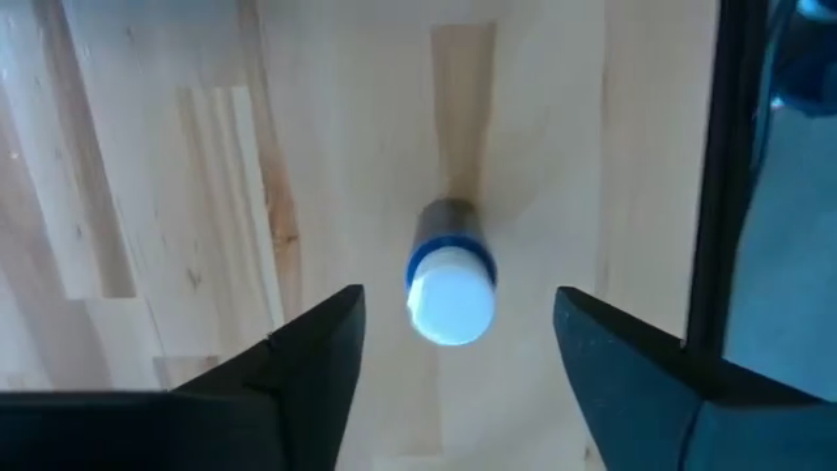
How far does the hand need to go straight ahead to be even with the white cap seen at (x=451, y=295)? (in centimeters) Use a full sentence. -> Measured along the approach axis, the fingertips are short of the white cap seen at (x=451, y=295) by 2.2 cm.
